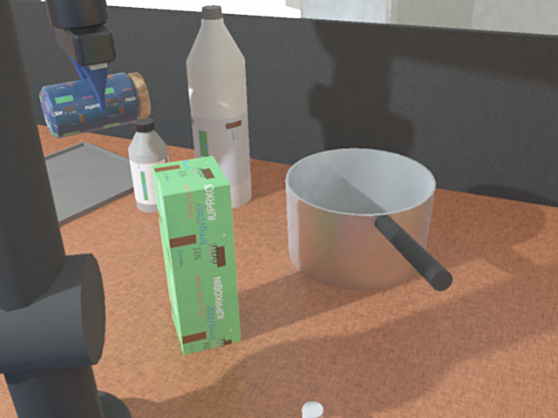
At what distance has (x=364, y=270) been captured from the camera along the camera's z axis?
30.11 inches

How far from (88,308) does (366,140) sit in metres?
0.804

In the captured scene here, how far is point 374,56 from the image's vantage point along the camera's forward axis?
3.564 feet

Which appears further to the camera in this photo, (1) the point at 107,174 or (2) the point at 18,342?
(1) the point at 107,174

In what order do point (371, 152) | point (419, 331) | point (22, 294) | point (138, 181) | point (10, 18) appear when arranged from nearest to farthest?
point (10, 18)
point (22, 294)
point (419, 331)
point (371, 152)
point (138, 181)

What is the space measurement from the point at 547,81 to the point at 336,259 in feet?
1.695

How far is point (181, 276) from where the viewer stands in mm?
632

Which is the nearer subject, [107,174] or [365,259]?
[365,259]

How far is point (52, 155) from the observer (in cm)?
116.2

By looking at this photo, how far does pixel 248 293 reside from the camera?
0.782 meters

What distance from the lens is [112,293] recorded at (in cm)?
78.8

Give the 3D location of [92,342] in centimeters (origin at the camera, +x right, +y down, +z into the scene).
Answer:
(-14.6, 10.5, 46.8)

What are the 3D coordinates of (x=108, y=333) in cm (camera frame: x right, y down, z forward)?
(-20.4, 15.0, 71.8)

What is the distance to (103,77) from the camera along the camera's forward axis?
741mm

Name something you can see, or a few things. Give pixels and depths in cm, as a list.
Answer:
- bottle [142,160]: 92.8 cm
- box [199,252]: 62.5 cm

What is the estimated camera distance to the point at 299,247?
0.803m

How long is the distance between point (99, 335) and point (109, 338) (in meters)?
0.228

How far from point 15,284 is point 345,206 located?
23.31 inches
